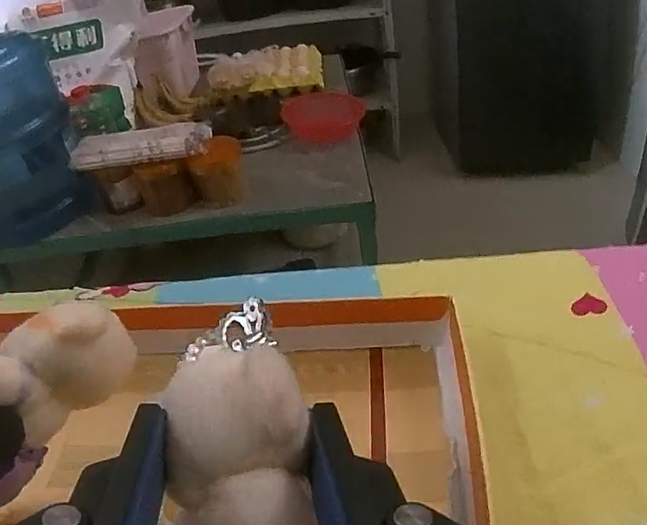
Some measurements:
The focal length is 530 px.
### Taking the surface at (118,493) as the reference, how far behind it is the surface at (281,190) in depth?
84.8 centimetres

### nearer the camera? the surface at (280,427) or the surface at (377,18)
the surface at (280,427)

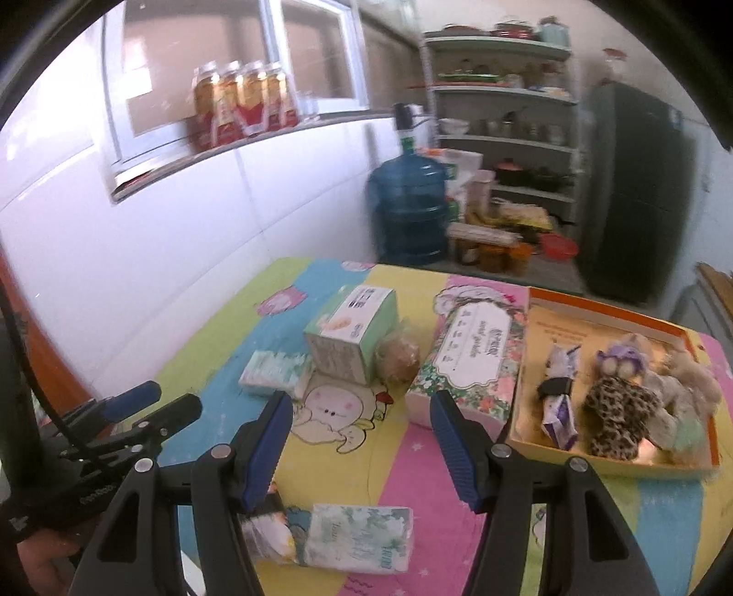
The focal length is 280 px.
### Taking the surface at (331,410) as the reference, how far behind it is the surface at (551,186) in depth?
115.4 centimetres

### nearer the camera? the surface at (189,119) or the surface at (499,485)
the surface at (499,485)

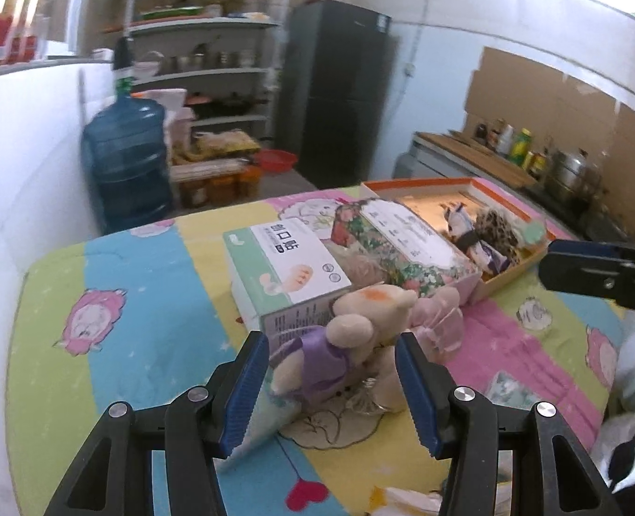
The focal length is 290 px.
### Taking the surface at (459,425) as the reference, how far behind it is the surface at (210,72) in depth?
139.0 centimetres

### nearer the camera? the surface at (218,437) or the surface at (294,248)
the surface at (218,437)

